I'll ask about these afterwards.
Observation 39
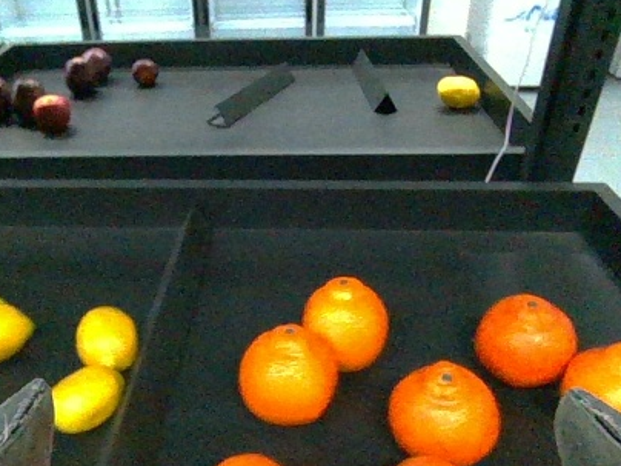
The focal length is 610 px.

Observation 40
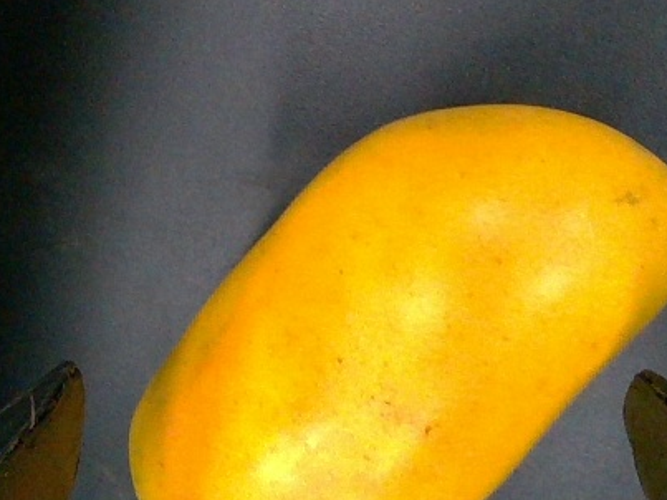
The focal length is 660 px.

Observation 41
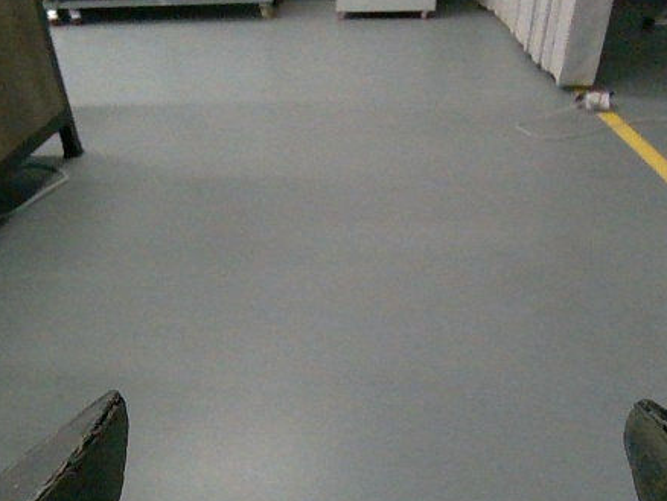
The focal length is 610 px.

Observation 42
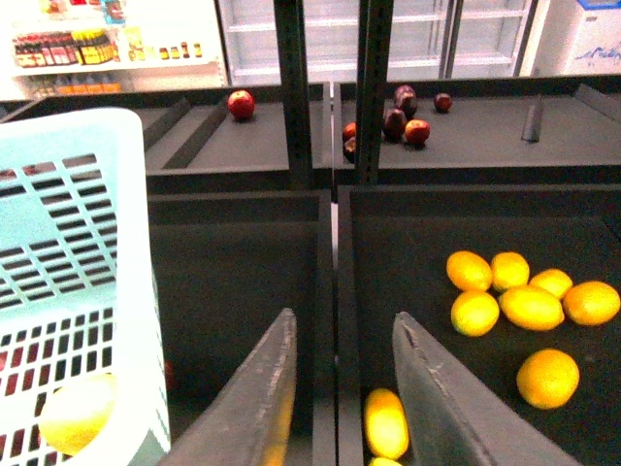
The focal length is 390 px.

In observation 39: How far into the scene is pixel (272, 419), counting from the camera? 575 millimeters
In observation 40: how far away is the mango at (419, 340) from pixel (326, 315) 14 millimeters
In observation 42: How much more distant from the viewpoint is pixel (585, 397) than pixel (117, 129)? 197 millimeters
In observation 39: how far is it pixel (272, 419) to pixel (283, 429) 36 millimeters
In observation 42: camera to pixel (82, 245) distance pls 370 millimeters
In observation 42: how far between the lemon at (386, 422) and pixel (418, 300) 257 millimeters
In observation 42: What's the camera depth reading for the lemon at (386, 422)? 467 millimeters
